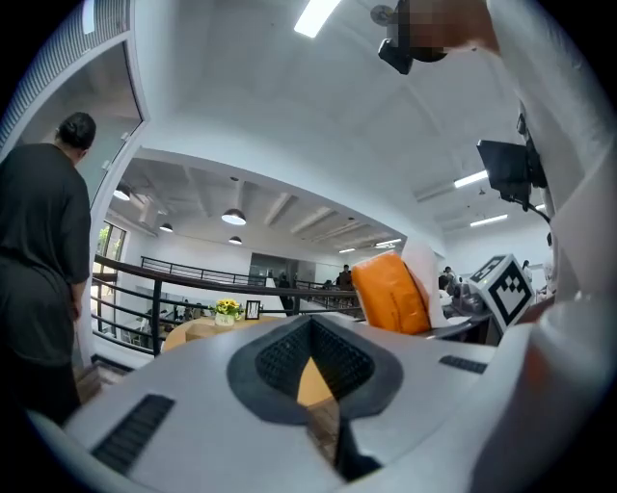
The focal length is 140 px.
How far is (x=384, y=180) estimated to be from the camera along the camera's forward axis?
260.4 cm

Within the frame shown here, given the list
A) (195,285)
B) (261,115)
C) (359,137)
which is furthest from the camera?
(359,137)

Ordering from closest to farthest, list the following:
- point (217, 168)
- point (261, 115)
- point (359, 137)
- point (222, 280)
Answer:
1. point (217, 168)
2. point (261, 115)
3. point (359, 137)
4. point (222, 280)

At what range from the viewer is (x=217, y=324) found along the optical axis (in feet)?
2.382

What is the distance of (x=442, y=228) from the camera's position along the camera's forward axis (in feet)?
14.360

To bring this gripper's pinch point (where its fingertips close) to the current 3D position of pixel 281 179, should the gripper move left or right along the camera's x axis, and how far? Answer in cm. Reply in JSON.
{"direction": "left", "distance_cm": 28.9}

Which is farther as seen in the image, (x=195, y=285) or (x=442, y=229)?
(x=442, y=229)

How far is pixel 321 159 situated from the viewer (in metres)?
1.855

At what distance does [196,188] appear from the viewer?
3.511 m

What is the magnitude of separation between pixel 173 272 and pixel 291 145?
6.357 metres

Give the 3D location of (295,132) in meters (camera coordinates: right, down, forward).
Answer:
(-0.178, -1.601, 1.749)

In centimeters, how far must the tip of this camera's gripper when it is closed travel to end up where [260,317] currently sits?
115.5

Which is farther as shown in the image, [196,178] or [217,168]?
[196,178]

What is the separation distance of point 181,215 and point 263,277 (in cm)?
444.6

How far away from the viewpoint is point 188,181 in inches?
131.62

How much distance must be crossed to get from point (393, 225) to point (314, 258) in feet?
16.273

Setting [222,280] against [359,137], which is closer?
[359,137]

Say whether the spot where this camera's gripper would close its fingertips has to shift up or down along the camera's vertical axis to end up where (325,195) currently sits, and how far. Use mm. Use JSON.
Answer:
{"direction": "up", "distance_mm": 657}

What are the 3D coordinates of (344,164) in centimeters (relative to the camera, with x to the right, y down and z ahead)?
(57.7, -128.4, 208.6)

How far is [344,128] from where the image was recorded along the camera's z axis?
211.4 cm

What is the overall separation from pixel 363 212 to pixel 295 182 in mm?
1094

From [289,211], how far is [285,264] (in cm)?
254.9

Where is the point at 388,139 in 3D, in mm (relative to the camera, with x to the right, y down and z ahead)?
(1496, -1993, 2161)

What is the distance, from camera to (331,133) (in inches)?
83.58

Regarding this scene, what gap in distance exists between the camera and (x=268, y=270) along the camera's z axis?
6.291 meters

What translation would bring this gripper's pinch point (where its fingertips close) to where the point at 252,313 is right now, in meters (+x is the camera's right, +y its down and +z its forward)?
(-0.423, 0.455, 0.873)

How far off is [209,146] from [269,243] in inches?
211.93
